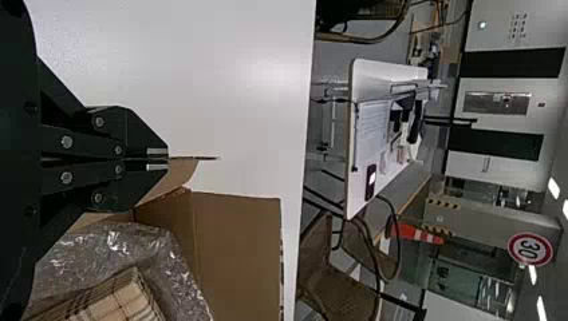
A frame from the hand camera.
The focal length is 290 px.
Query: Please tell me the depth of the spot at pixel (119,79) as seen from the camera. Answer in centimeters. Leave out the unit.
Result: 27.1
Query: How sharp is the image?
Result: Slightly soft and grainy.
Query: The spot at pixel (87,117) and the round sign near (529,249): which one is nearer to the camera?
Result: spot at pixel (87,117)
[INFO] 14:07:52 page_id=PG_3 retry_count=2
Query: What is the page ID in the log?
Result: The page ID is PG_3.
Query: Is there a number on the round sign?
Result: Yes, the round sign shows the number 30.
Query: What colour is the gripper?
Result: Mostly black.
